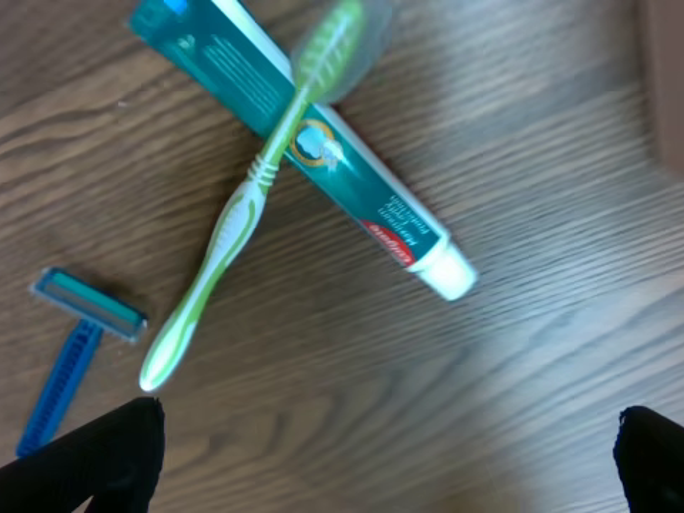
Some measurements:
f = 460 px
Suppose this picture is shown in a mirrored, selfie-style preview. Does the green toothbrush at (x=337, y=56) appear on the left or right side of the blue razor at (x=109, y=315)?
A: left
B: right
A
Suppose the green toothbrush at (x=337, y=56) got nudged directly toward the blue razor at (x=109, y=315). Would it move to the left or right in the image?
A: right
B: left
B
If the robot collected items in top-down order as shown in the photo, which of the small toothpaste tube at (x=203, y=33) or the blue razor at (x=109, y=315) would be collected later?
A: the small toothpaste tube
B: the blue razor
B
